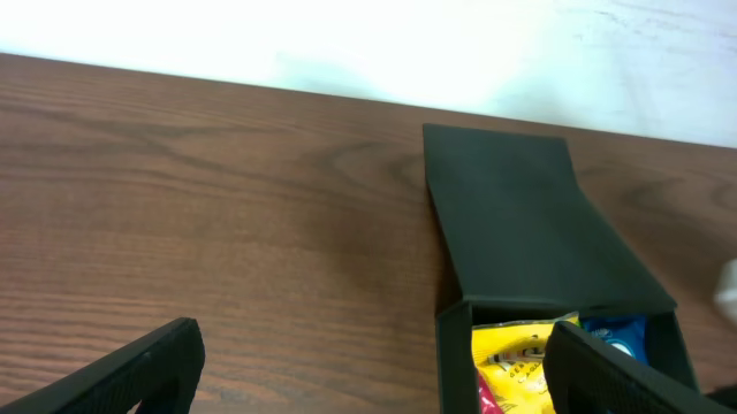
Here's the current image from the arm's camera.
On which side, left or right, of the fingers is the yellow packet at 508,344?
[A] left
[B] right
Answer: B
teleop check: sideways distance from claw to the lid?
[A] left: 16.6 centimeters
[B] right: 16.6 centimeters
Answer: B
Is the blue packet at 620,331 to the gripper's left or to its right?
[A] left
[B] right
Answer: B
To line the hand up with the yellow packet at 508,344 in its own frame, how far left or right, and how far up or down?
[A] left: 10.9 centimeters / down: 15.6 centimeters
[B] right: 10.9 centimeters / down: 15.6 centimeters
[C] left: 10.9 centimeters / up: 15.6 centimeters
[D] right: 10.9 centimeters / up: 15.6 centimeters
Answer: B
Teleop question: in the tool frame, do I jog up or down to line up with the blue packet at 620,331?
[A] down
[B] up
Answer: A
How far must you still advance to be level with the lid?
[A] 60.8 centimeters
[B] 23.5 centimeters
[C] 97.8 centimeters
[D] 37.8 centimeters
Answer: B
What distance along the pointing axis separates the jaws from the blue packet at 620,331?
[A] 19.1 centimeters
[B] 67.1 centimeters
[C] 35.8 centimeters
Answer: A
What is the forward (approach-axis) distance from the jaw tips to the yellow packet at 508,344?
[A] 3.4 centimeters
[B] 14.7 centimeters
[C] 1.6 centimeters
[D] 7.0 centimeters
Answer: B
